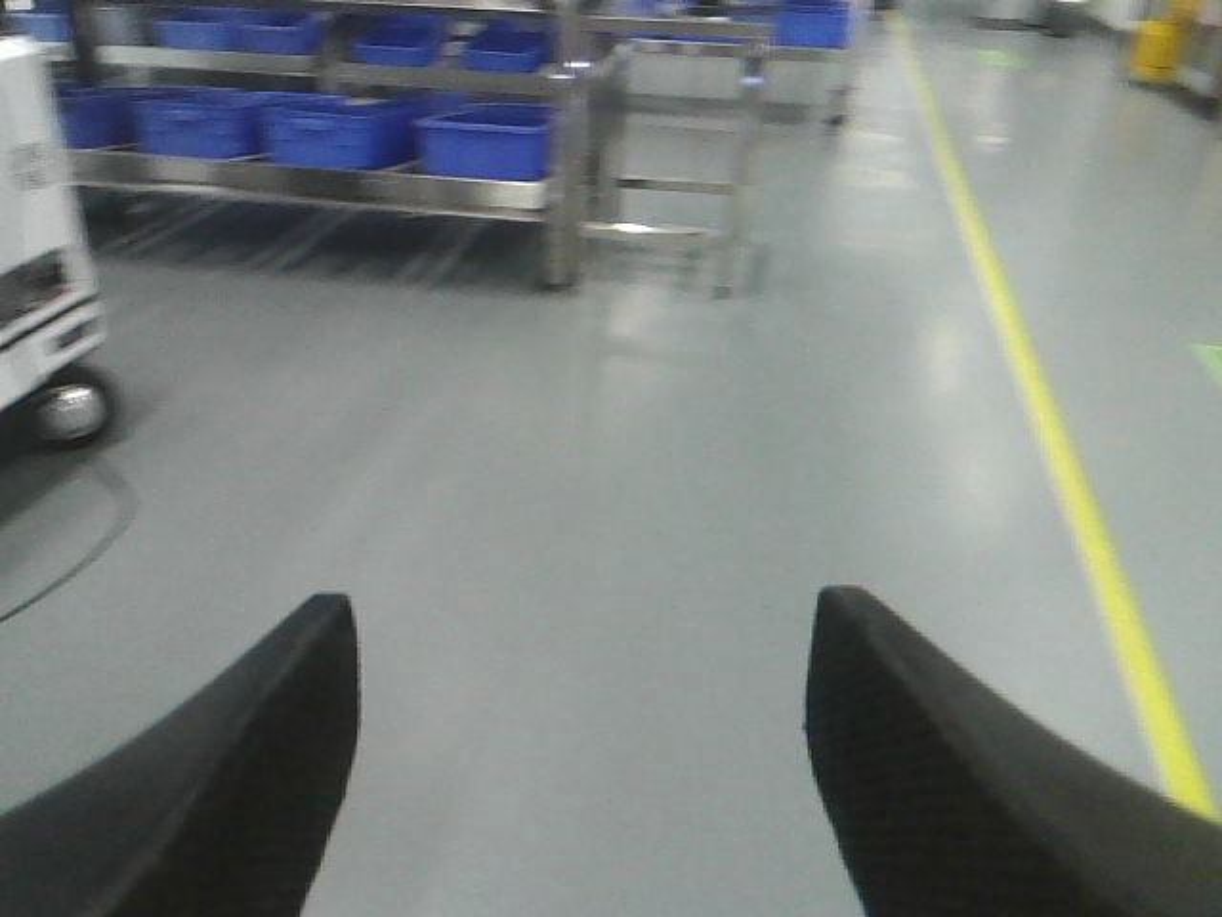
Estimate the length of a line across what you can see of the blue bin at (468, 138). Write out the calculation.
Physical size ≈ 36.0 cm
Edge pixels: (420, 136), (549, 144)
Apparent size = sqrt((549 - 420)^2 + (144 - 136)^2) = 129 px
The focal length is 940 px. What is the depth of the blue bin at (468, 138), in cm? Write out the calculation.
Depth = focal length * physical size / apparent size = 940 * 36.0 / 129 = 262.3 cm
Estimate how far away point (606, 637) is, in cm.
155.0
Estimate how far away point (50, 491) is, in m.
1.910
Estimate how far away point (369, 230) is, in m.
3.349
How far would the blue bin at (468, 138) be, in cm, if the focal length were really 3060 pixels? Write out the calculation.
Depth = focal length * physical size / apparent size = 3060 * 36.0 / 129 = 854.0 cm
